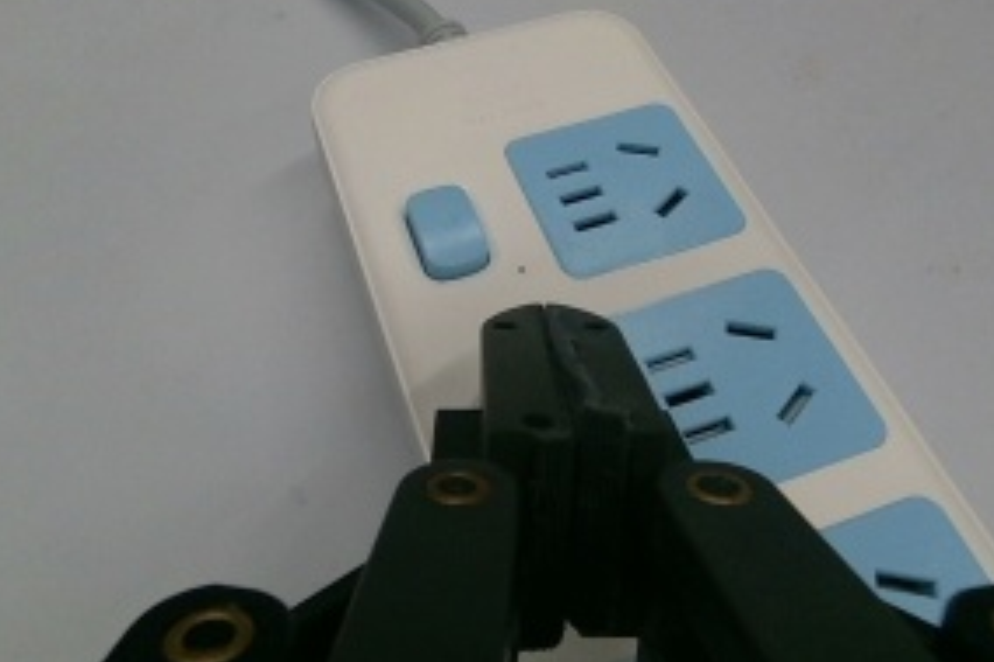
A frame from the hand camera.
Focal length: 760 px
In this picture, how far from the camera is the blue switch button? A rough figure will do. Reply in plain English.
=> The depth is 13 centimeters.
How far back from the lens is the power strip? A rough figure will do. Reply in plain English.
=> Looks like 14 centimeters.
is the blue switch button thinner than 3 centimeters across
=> yep
